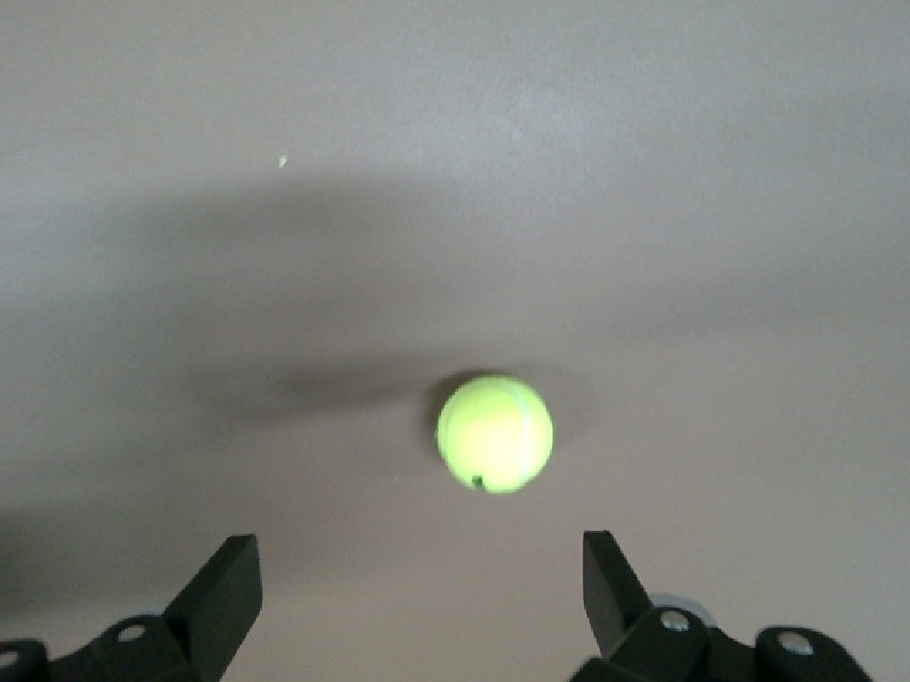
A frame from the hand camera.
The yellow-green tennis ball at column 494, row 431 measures 6.5 cm across.
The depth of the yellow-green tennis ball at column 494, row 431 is 30.3 cm.
